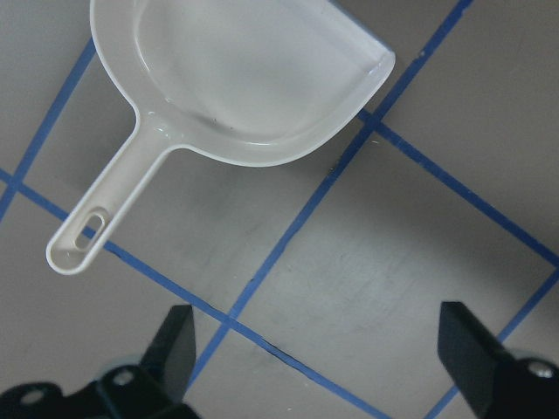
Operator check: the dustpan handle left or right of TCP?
Left

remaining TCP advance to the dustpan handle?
Around 14.5 centimeters

